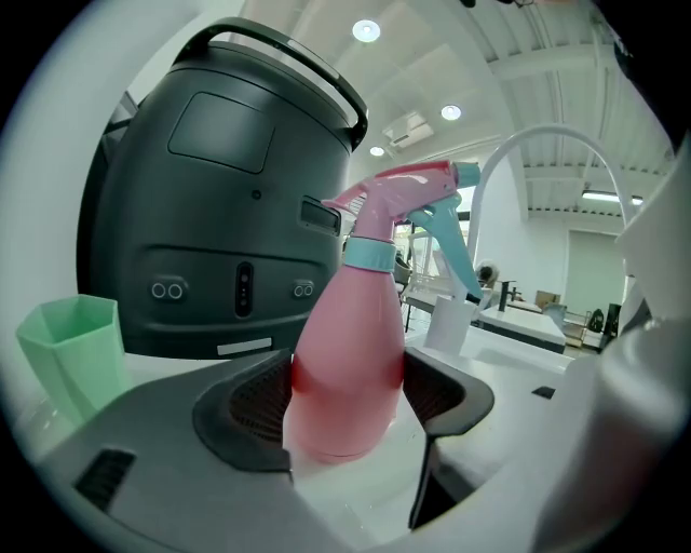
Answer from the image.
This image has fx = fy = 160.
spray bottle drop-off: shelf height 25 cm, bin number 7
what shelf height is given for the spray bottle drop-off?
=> 25 cm
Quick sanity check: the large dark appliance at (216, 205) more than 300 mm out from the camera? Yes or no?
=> No
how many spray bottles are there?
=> there is one spray bottle.
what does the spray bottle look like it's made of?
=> it looks like it's made of plastic.
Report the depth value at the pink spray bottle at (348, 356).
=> Approximately 85 mm.
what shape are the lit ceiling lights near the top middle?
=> round
